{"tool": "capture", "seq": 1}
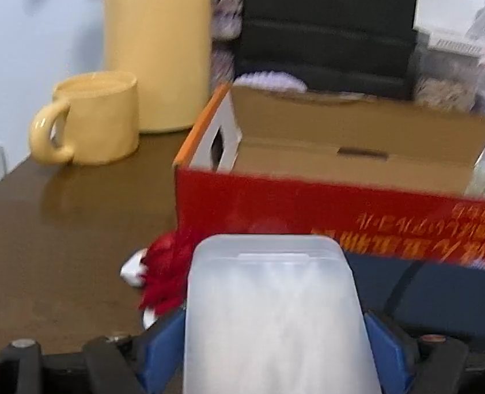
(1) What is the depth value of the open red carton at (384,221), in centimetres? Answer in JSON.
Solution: {"result_cm": 26.7}
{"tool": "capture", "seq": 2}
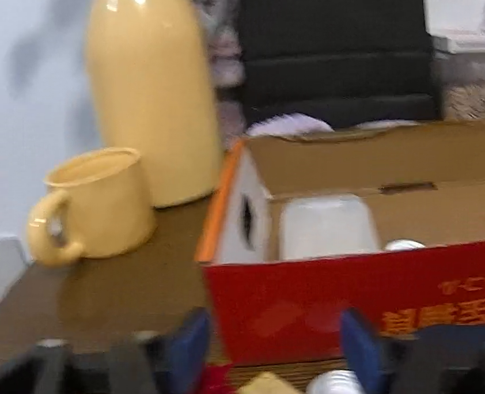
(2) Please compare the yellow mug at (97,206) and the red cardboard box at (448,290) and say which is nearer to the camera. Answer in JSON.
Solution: {"result": "red cardboard box"}
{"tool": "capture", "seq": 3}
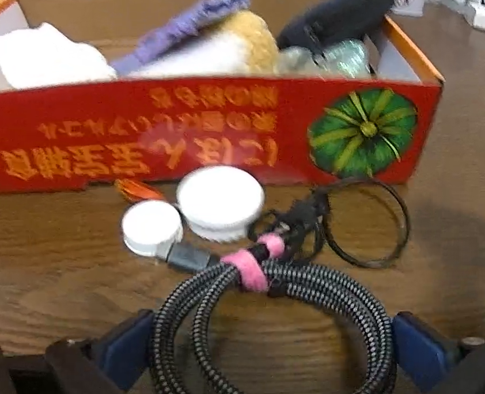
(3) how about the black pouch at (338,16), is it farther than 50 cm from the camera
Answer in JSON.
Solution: {"result": false}
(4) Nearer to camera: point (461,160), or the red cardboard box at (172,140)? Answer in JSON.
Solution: {"result": "red cardboard box at (172,140)"}
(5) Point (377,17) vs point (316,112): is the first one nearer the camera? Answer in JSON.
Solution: {"result": false}
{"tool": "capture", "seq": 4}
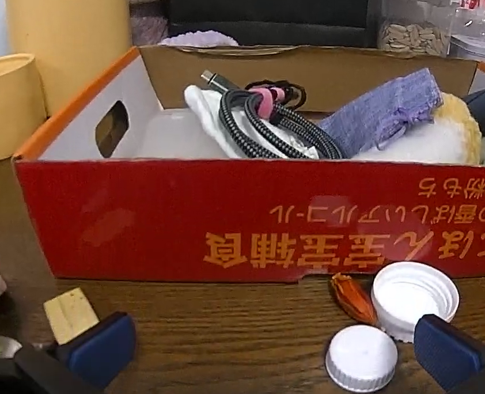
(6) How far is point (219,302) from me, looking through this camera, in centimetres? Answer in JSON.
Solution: {"result_cm": 20.1}
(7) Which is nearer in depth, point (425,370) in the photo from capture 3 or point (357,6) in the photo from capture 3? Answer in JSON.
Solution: {"result": "point (425,370) in the photo from capture 3"}
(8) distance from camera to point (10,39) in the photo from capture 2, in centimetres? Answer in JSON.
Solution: {"result_cm": 69.2}
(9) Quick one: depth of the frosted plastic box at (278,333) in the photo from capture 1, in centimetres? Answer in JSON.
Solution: {"result_cm": 11.4}
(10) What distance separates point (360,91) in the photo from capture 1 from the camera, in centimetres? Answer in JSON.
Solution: {"result_cm": 62.7}
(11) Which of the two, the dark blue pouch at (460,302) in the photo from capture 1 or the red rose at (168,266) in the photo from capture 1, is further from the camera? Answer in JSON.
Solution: {"result": "red rose"}
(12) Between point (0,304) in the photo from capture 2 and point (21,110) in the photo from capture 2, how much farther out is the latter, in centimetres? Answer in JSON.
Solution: {"result_cm": 41.3}
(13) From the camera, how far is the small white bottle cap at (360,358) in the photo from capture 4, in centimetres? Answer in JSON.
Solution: {"result_cm": 15.9}
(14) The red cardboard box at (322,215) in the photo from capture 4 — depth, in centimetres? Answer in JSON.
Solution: {"result_cm": 18.4}
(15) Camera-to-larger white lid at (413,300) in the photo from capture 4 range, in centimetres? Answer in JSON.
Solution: {"result_cm": 18.0}
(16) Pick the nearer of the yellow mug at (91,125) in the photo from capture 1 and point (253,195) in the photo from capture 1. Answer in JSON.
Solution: {"result": "point (253,195) in the photo from capture 1"}
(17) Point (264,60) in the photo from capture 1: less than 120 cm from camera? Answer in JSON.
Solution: {"result": true}
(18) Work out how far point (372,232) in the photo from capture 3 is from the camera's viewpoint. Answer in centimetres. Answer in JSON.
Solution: {"result_cm": 22.0}
